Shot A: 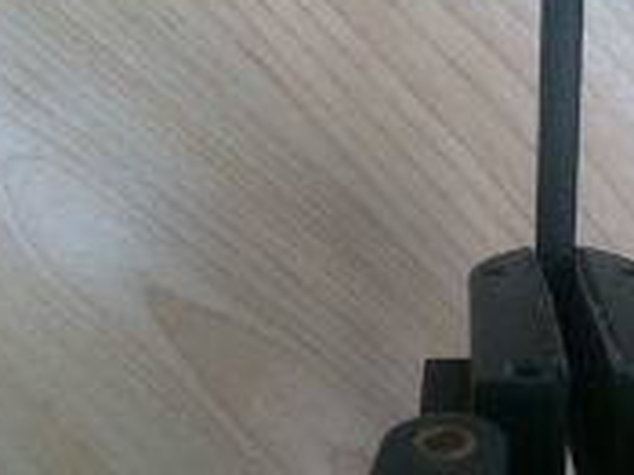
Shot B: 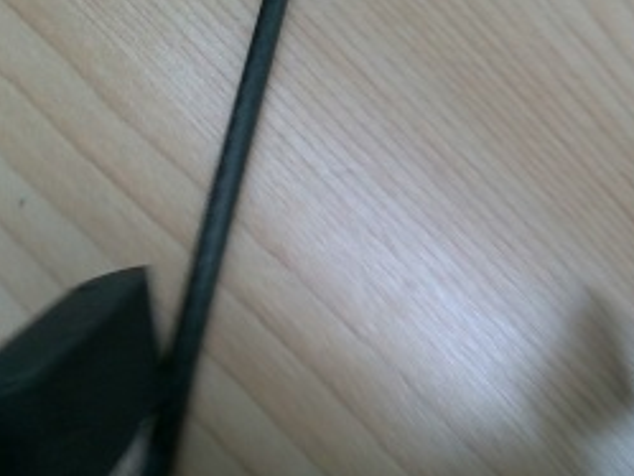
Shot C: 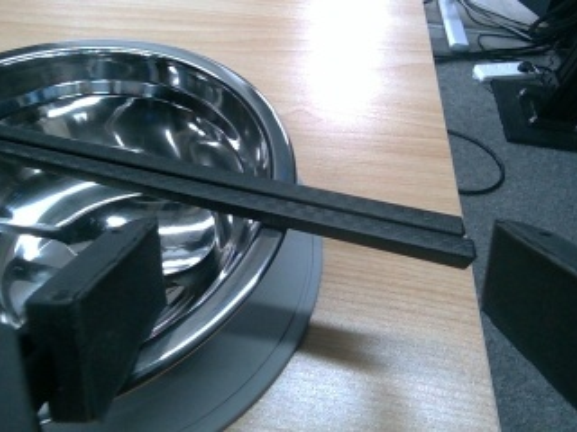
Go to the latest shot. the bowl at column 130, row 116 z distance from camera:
15.9 cm
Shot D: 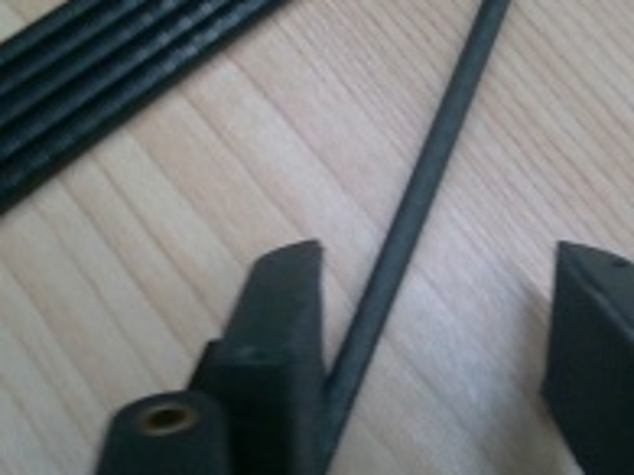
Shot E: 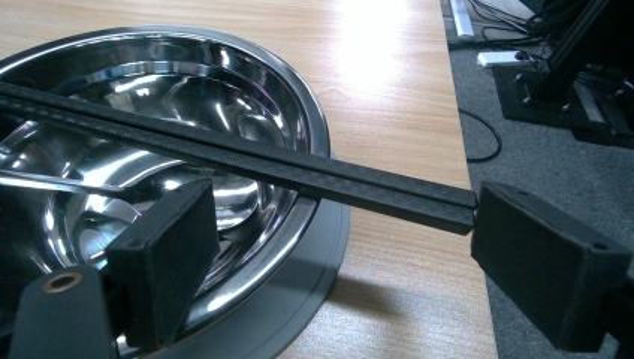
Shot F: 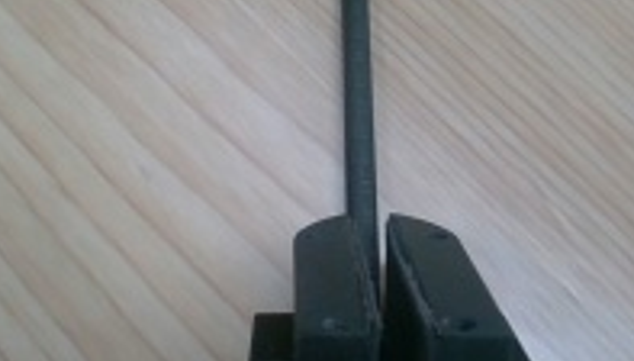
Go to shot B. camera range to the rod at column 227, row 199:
10.7 cm
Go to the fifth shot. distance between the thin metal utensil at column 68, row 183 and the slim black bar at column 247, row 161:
8.1 cm
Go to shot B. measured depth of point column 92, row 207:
10.8 cm
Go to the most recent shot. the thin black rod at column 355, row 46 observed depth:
13.0 cm
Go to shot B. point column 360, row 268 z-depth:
10.4 cm
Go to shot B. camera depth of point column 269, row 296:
10.3 cm
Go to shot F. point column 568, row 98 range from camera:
12.5 cm
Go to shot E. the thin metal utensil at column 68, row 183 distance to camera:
11.9 cm
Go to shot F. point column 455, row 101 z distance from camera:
12.6 cm
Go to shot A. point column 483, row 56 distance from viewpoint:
16.5 cm
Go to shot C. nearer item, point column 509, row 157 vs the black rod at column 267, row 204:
the black rod at column 267, row 204
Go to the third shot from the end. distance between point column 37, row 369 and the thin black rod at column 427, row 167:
7.1 cm
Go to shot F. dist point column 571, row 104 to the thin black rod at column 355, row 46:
4.0 cm
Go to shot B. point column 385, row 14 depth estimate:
11.9 cm
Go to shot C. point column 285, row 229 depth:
10.3 cm
